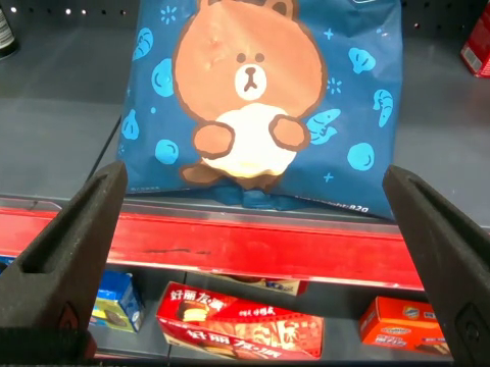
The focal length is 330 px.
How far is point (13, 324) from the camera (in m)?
0.062
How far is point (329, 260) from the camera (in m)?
0.235
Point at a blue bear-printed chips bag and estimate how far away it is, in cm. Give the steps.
Position in the image: (263, 91)
Edges: (128, 89), (396, 108)
Span in pixels = sqrt((396 - 128)**2 + (108 - 89)**2) = 269 px
True span ~ 16.4 cm
Depth = focal length * true span / span in pixels = 330 * 16.4 / 269 = 20.1 cm
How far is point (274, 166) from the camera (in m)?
0.195
